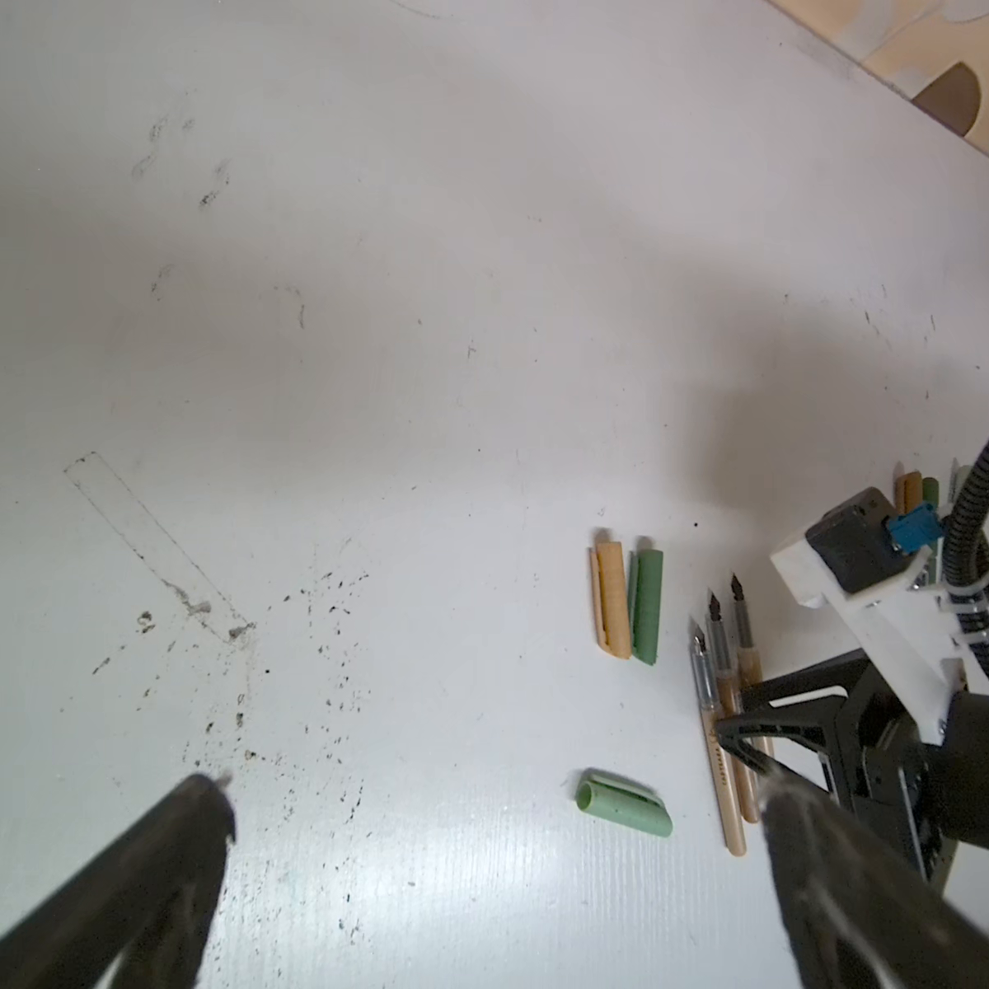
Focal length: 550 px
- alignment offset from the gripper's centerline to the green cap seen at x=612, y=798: right 2.3 inches, down 6.5 inches
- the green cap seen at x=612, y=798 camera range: 10.9 inches
